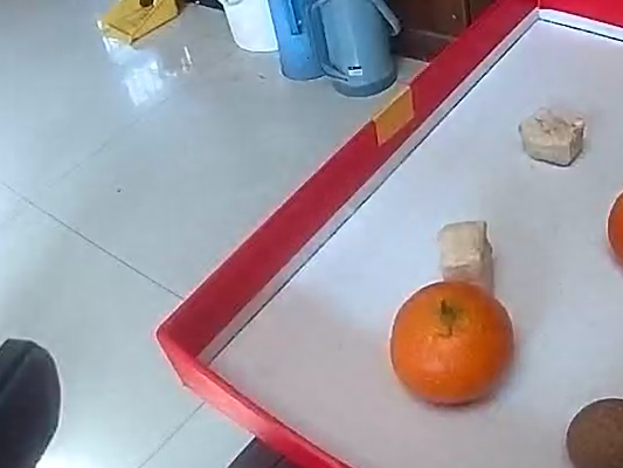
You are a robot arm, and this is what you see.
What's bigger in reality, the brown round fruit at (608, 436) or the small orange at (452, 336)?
the small orange

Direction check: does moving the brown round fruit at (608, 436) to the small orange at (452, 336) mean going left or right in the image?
left

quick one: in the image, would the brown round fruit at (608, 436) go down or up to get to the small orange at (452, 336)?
up

